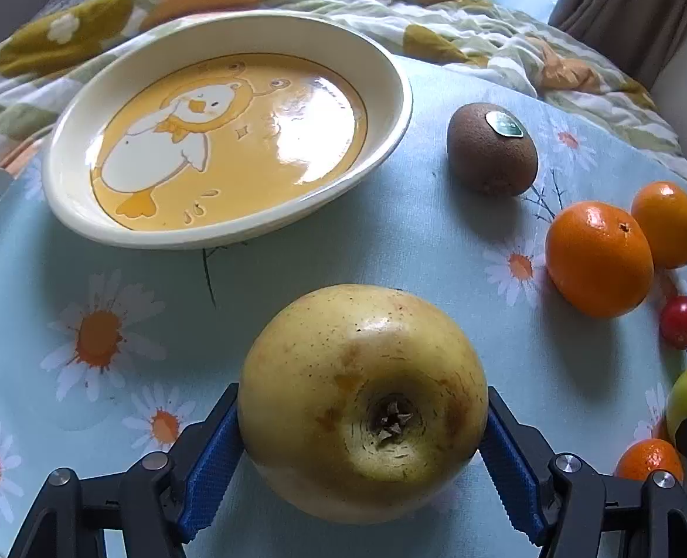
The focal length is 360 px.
> How far into the scene is the surface at [251, 317], counting from the camera?
5.5 inches
> Find the depth of the surface at [351, 392].
3.0 inches
> Checking: how far is the surface at [173, 414] from my camera right now?
4.7 inches
> 4 inches: is the surface at [521, 260] farther than that from the camera? Reply YES or NO.
YES
> So how far away from us is the surface at [606, 252] in this picture?
4.8 inches
> How far is the surface at [606, 252] to the surface at [173, 414]?
7.3 inches
> camera to the surface at [262, 396] distance pls
3.2 inches
